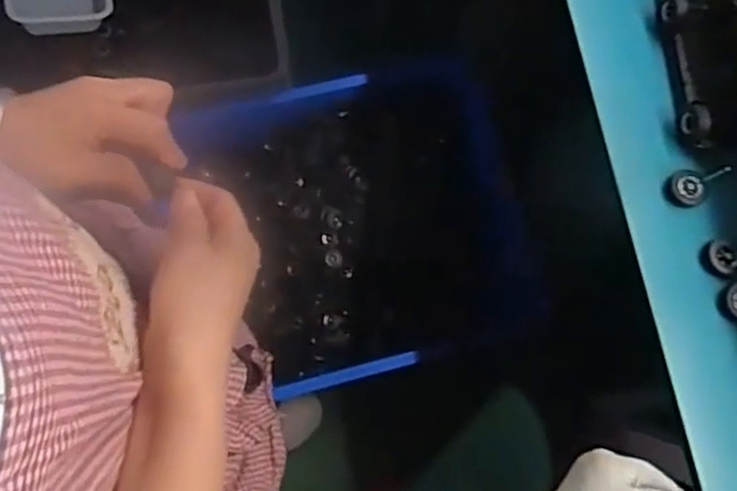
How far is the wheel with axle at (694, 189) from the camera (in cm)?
69.1
